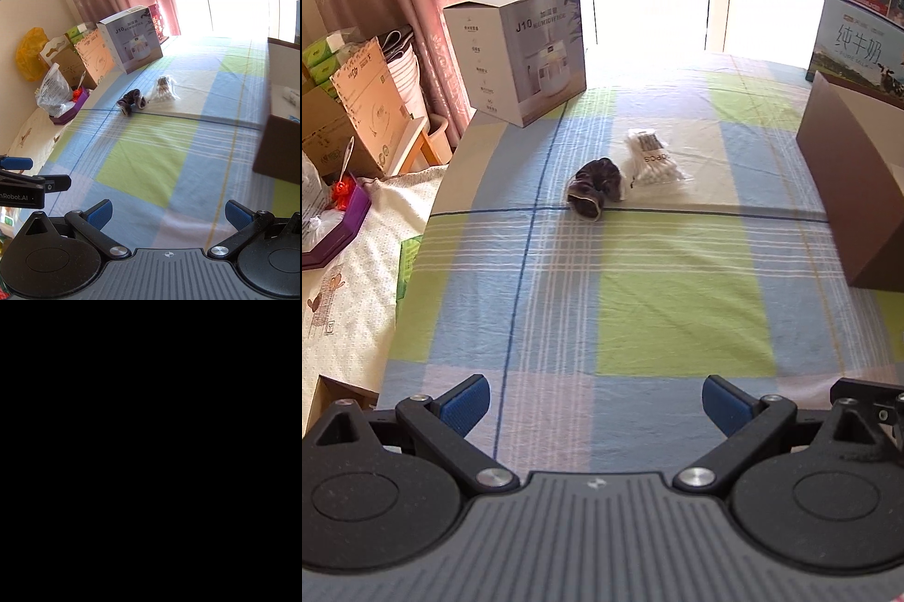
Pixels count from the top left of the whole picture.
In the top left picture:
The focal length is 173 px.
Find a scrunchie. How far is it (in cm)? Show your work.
Pixel: (133, 101)
Edges: (121, 110), (143, 95)
Span in pixels = sqrt((143 - 121)^2 + (110 - 95)^2) = 27 px
True span: about 5.4 cm
Distance from the camera = focal length * true span / span in pixels = 173 * 5.4 / 27 = 34.6 cm
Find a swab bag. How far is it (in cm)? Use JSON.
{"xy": [163, 90], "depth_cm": 34.2}
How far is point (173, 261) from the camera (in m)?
0.053
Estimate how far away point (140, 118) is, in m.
0.348
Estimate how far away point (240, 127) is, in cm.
28.1
